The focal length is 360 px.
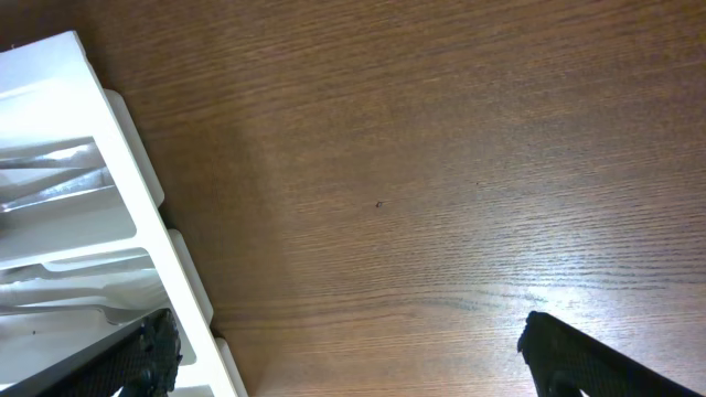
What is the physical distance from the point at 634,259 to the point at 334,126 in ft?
0.744

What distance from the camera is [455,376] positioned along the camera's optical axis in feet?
0.975

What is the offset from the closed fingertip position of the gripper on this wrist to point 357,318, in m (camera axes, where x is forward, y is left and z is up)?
(0.192, -0.007, -0.062)

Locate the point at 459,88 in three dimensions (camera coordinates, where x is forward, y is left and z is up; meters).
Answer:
(0.220, -0.068, 0.067)

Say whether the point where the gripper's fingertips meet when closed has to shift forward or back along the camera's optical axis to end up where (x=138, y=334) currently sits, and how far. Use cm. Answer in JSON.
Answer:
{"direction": "back", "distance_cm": 1.8}

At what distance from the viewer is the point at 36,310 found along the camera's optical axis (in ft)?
1.040

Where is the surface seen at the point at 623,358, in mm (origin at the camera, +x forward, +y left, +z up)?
(67, -52, -31)

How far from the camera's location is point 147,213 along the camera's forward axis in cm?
21.1

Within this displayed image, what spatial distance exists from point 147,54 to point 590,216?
1.030 feet

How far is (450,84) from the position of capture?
22.0 cm

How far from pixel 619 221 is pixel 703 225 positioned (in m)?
0.051

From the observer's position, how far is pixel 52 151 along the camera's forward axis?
25.9 cm

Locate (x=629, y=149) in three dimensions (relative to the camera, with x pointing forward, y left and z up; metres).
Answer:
(0.222, -0.175, 0.030)

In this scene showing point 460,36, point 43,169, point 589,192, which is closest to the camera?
point 460,36

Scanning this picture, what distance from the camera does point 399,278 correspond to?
0.887 feet

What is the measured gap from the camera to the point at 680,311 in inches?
10.07

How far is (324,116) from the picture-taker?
9.24 inches

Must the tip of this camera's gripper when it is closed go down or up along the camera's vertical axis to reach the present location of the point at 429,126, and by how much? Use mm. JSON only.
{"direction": "up", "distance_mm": 80}

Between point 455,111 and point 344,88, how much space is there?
2.80 inches

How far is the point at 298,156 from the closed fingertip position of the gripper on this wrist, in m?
0.168

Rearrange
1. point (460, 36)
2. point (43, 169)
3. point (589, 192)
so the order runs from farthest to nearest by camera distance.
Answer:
point (43, 169) > point (589, 192) > point (460, 36)

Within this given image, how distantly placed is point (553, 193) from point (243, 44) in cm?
22.3

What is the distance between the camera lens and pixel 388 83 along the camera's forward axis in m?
0.224

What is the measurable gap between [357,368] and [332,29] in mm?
265

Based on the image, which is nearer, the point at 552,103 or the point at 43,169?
the point at 552,103

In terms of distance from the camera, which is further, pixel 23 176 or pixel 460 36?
pixel 23 176

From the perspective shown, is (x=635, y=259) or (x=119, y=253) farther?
(x=119, y=253)
